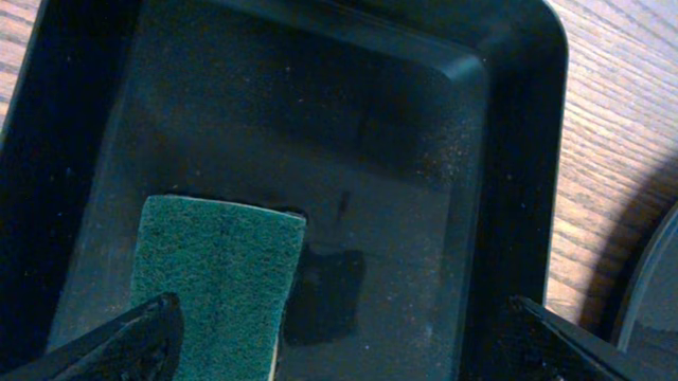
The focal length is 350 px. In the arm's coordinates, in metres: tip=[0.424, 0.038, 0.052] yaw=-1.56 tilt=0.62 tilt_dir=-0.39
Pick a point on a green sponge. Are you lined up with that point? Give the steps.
Green sponge: pixel (219, 248)
Where the gripper would land if lowered vertically: (303, 281)
Error right in the picture ≈ -0.035 m
Error up in the picture ≈ 0.016 m
Picture right, in the arm's axes = (cos(yaw), sin(yaw)) = (cos(-1.56), sin(-1.56)) = (0.011, -1.000)
Picture up, in the arm's axes = (-sin(yaw), cos(yaw)) = (1.000, 0.011)
Move = error right × picture right + error up × picture up = -0.035 × (0.011, -1.000) + 0.016 × (1.000, 0.011) = (0.016, 0.035) m
Goal = tip + move = (0.424, 0.038) + (0.016, 0.035) = (0.440, 0.073) m
Distance to move = √(0.016² + 0.035²) = 0.038 m
Lined up (within 0.02 m)? 0.038 ≥ 0.02, so no
